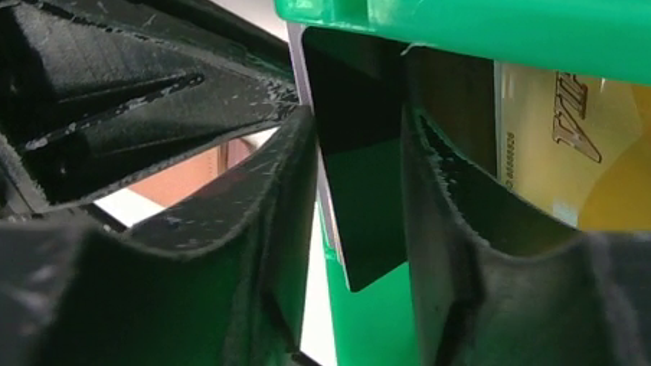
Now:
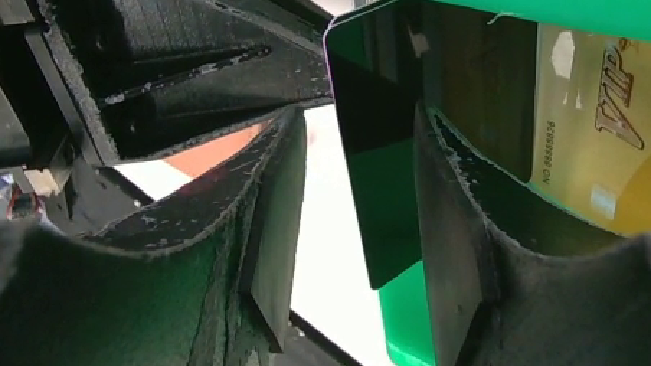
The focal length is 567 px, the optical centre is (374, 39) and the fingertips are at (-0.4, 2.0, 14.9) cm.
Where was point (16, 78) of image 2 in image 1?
out of view
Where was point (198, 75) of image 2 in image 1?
[126, 111]
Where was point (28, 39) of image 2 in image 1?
out of view
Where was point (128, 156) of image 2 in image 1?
[60, 201]
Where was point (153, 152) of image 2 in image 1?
[86, 194]
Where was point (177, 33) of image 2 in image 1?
[102, 68]
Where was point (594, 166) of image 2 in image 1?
[554, 179]
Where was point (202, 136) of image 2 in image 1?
[139, 172]
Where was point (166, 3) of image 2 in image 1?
[83, 39]
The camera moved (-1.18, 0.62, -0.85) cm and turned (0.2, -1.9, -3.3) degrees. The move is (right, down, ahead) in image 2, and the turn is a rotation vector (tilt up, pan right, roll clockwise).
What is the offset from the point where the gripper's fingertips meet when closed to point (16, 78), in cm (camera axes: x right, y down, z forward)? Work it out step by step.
Match in image 1: out of view, so can't triangulate
Estimated depth ≈ 14.3 cm
Right of the camera ≈ -9.2 cm
Down from the camera ≈ 1.0 cm
Offset = (right, down, depth) − fingertips = (-9.2, 1.0, 14.3) − (-0.4, 2.0, 14.9) = (-8.8, -1.0, -0.6) cm
Between the fingers? no
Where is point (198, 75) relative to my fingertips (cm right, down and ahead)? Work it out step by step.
Match in image 1: (126, 111)
Lens distortion: small
Corrected for the turn = (126, 111) rotated by (-0.2, 1.9, 3.3) degrees = (144, 98)
Disparity in x = 144 − 198 = -54 px
Pixels from centre = 144 − 374 = -230 px
Depth = (focal length × move right − pixels from centre × move ahead) ÷ disparity = (567 × (-1.18) − (-230) × (-0.85)) ÷ (-54) = (-669.06 − 195.5) ÷ (-54) = -864.56 ÷ (-54) = 16.0 cm
Right of the camera = (x − centre x) × depth ÷ focal length = (198 − 374) × 16.0 ÷ 567 = -5.0 cm
Down from the camera = (y − centre y) × depth ÷ focal length = (75 − 39) × 16.0 ÷ 567 = 1.0 cm
Offset = (right, down, depth) − fingertips = (-5.0, 1.0, 16.0) − (-0.4, 2.0, 14.9) = (-4.6, -1.0, 1.1) cm
Between the fingers? maybe
